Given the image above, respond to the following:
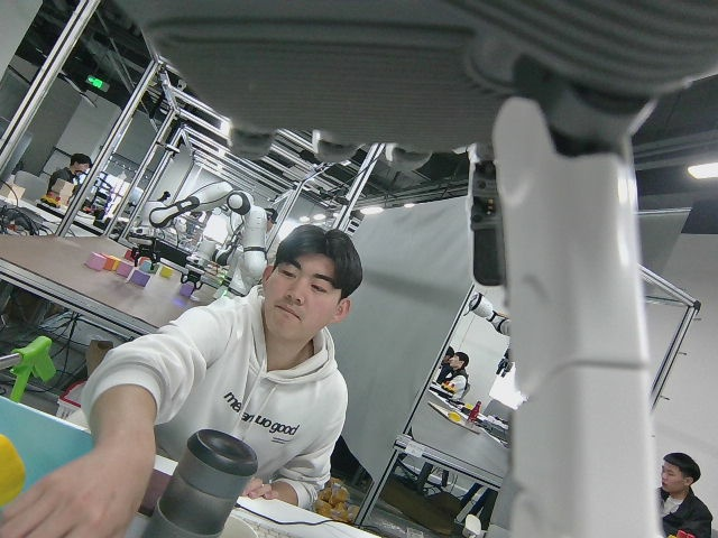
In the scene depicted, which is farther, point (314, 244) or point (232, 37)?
point (314, 244)

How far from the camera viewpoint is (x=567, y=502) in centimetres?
8.0

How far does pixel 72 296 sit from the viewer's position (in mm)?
1821

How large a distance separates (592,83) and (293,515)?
106.3 cm

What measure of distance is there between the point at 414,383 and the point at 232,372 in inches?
50.00

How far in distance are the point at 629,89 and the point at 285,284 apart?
1096 mm

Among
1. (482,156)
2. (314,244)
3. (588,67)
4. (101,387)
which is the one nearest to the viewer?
(588,67)

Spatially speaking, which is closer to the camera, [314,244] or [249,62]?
[249,62]

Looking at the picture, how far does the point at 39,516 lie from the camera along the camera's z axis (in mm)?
476

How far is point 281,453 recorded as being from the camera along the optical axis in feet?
3.932

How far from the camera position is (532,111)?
84mm

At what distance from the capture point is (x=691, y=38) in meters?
0.070

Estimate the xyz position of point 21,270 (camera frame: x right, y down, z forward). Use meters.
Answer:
(-1.167, 0.014, 1.780)

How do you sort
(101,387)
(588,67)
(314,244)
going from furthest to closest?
(314,244), (101,387), (588,67)

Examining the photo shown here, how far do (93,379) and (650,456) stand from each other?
82.9 cm

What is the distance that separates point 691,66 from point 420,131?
0.046 m

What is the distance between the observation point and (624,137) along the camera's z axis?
80 mm

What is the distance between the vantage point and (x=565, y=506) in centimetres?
8.0

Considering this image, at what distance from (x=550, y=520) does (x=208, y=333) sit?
1084mm

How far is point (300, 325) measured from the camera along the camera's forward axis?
1.155 meters

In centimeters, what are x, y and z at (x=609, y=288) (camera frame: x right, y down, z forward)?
(3.8, 0.3, 7.9)

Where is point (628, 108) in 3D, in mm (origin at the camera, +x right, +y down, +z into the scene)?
(40, -24, 78)
